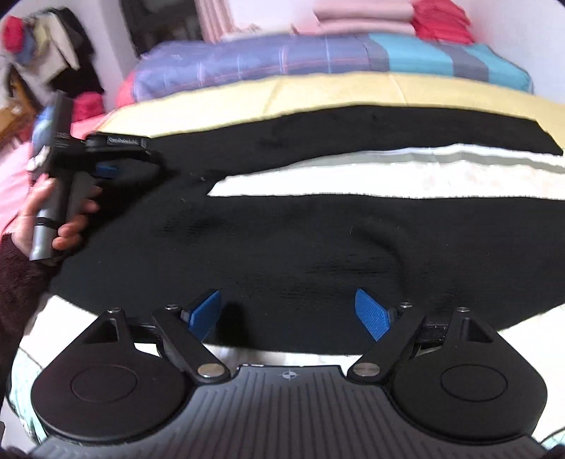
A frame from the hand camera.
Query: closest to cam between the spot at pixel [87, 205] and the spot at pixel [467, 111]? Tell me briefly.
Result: Looks like the spot at pixel [87, 205].
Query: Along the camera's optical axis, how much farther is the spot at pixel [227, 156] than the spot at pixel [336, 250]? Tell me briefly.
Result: Depth difference is 13.6 cm.
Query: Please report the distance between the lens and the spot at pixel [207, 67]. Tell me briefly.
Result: Close to 86.0 cm.
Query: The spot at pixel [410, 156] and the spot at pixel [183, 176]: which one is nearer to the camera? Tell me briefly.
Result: the spot at pixel [410, 156]
